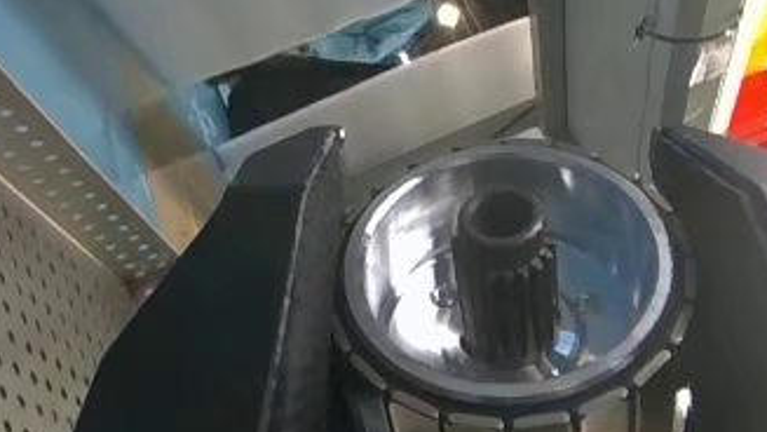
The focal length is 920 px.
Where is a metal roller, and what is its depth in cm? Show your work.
Location: (512, 329)
Edge pixels: (342, 334), (674, 350)
Span in pixels = √((674 − 342)² + (350 − 334)²) = 332 px
Actual span ≈ 2.8 cm
Distance = focal length × actual span / span in pixels = 920 × 2.8 / 332 = 7.8 cm
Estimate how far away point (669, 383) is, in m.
0.078
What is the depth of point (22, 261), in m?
0.452
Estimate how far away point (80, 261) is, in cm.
53.2
